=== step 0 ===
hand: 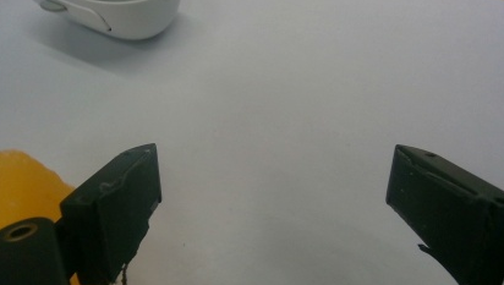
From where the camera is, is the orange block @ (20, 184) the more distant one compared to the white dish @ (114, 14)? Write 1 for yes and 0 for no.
0
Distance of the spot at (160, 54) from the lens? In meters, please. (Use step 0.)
0.230
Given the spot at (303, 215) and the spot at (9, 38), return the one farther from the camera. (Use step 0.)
spot at (9, 38)
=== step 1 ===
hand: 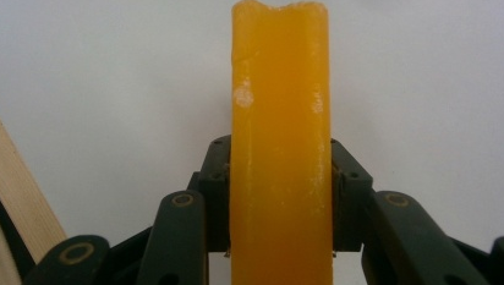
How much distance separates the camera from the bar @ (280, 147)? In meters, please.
0.080
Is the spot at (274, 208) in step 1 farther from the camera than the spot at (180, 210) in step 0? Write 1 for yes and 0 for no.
0
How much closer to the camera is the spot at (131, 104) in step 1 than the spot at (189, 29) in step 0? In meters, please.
0.080
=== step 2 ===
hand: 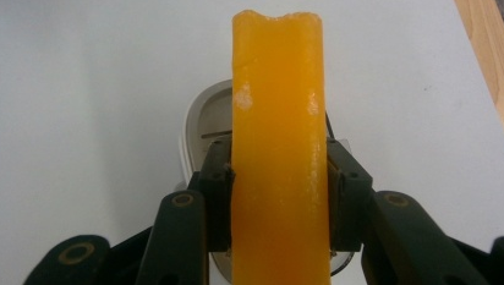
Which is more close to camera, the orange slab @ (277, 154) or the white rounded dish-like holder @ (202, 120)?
orange slab
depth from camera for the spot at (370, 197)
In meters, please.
0.073
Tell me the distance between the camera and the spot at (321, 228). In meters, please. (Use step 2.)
0.079
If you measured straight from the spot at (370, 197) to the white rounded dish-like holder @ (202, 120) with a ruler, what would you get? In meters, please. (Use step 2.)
0.106
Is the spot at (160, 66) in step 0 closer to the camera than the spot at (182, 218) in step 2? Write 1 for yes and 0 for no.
0
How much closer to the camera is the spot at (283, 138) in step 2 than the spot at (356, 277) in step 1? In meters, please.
0.082
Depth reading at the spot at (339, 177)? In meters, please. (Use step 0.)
0.173
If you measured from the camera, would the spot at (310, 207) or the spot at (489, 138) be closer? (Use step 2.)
spot at (310, 207)
